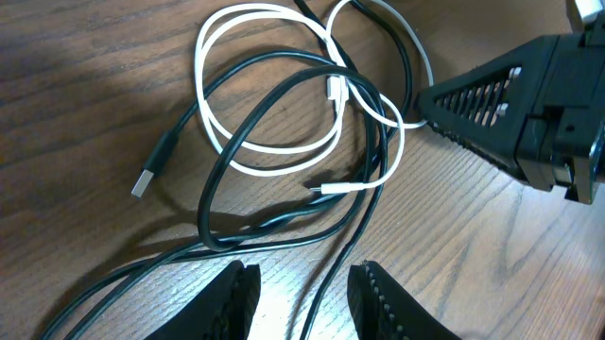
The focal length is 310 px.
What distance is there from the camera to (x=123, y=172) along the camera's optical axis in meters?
0.146

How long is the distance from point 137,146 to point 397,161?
0.156 m

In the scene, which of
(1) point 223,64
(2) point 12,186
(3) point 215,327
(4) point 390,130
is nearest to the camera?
(3) point 215,327

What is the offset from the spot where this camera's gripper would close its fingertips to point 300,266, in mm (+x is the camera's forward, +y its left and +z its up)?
(84, 2, -23)

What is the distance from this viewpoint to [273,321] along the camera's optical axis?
0.556 feet

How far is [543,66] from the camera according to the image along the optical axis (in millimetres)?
145

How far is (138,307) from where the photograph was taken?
5.62 inches

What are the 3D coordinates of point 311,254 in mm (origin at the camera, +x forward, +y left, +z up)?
(183, -4, -50)

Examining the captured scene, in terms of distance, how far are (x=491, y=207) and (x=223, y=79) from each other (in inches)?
9.28

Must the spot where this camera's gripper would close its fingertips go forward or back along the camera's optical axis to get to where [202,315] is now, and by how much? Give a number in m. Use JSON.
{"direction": "back", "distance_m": 0.033}

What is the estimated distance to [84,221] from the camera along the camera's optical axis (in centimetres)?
13.7

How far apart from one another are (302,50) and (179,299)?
160 millimetres

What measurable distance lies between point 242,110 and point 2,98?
10.4cm

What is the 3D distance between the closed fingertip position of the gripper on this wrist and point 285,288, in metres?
0.086

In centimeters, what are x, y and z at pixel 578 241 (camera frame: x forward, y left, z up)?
(31.1, -27.9, -7.3)

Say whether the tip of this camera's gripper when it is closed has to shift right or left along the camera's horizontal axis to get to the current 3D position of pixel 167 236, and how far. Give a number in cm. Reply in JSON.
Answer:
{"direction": "left", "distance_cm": 6.7}

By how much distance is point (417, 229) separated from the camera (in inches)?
8.70

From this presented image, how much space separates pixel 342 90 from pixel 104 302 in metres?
0.170

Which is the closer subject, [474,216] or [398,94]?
[398,94]

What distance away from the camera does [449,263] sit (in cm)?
23.1

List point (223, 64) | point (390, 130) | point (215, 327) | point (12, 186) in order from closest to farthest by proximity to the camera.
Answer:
point (215, 327) < point (12, 186) < point (223, 64) < point (390, 130)

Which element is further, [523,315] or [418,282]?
[523,315]

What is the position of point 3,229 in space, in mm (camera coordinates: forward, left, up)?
(125, 124, -24)

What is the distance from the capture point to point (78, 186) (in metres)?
0.138

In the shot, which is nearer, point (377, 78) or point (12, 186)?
point (12, 186)

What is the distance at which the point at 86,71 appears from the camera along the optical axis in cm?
14.4

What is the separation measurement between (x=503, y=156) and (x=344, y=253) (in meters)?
0.101
